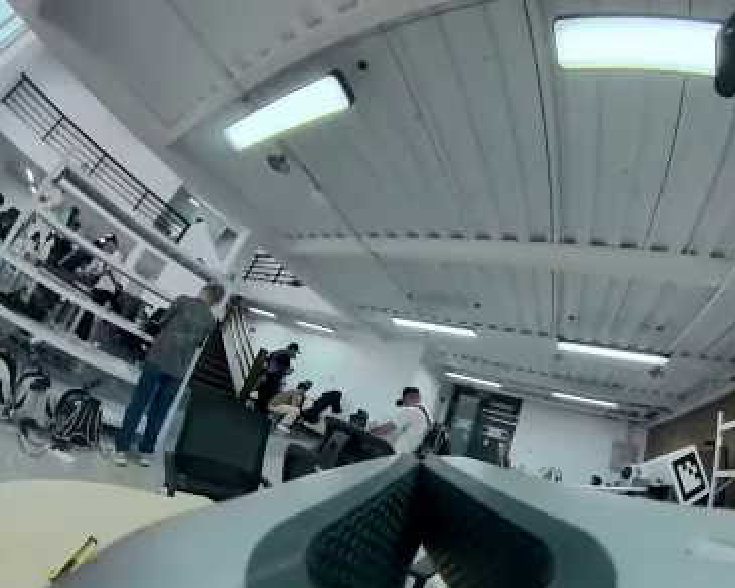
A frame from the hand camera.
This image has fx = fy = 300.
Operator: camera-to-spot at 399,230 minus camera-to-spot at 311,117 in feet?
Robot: 4.5
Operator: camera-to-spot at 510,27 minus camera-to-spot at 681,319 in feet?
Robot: -3.3
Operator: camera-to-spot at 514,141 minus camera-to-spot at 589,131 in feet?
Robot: 1.0
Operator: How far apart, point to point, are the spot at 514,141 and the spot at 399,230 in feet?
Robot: 5.0
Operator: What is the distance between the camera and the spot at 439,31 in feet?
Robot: 4.0
